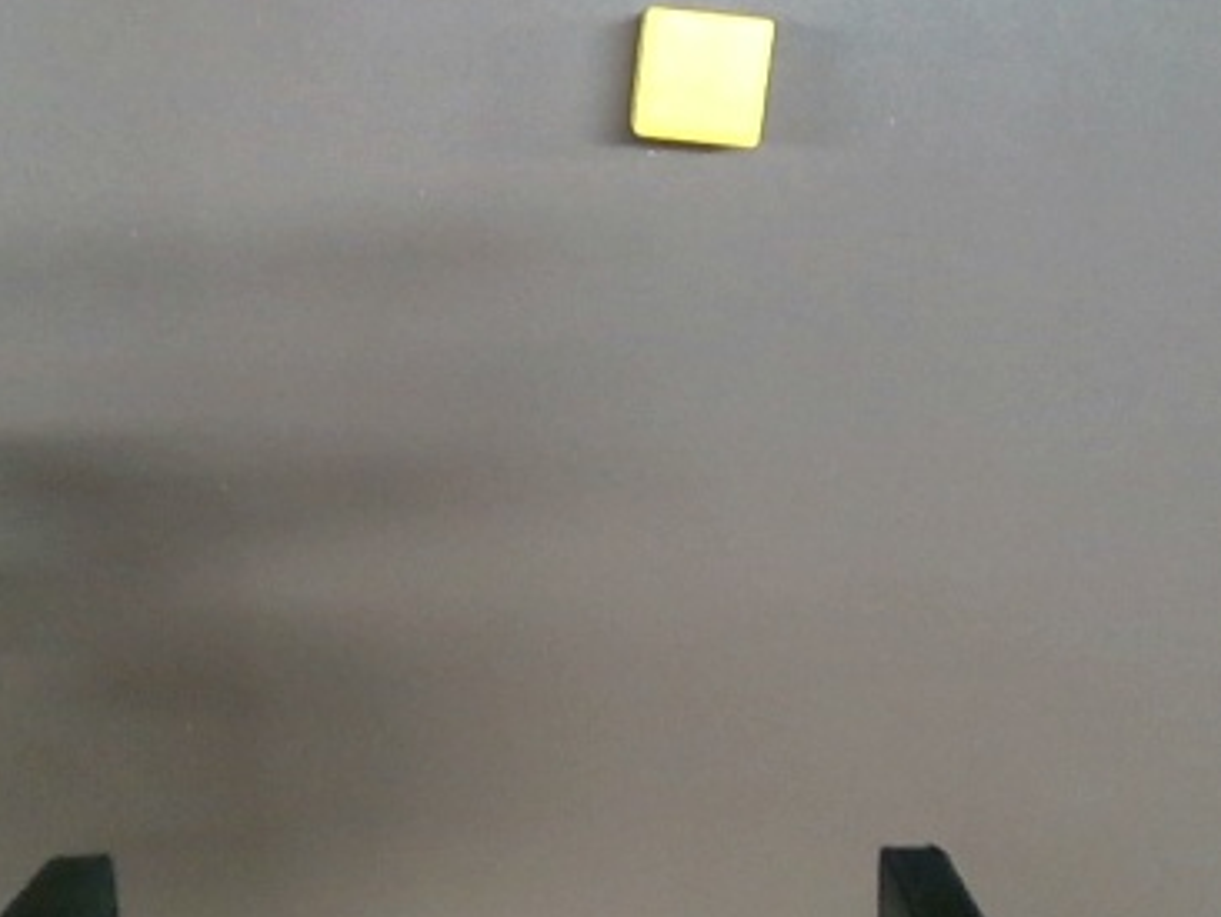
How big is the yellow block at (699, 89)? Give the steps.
Actual size ≈ 5.4 cm
Opposite edges: (693, 149), (707, 13)
Size in the image = √((707 − 693)² + (149 − 13)²) = 137 px
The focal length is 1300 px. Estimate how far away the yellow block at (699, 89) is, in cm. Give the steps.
Distance = focal length × actual size ÷ size in the image = 1300 × 5.4 ÷ 137 = 51.2 cm
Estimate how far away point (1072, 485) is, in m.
0.599
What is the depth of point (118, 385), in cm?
59.1
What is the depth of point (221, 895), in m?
0.661
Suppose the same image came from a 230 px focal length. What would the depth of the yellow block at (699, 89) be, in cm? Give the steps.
Distance = focal length × actual size ÷ size in the image = 230 × 5.4 ÷ 137 = 9.1 cm
